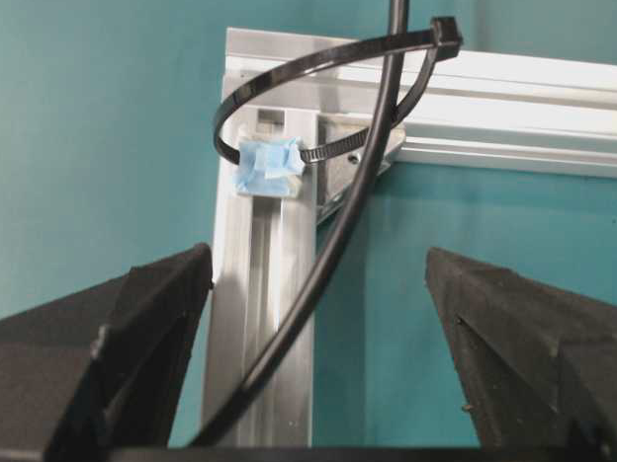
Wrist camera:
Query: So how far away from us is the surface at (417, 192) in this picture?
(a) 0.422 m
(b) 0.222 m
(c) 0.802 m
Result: b
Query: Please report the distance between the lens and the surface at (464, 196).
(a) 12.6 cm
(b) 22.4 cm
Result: b
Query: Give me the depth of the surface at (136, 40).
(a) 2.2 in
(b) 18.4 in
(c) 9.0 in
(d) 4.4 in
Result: c
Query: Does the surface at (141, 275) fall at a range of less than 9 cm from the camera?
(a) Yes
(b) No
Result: b
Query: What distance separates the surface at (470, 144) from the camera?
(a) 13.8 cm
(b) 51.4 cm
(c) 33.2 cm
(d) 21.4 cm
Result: d
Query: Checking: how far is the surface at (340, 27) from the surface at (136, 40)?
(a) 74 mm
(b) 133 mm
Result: a
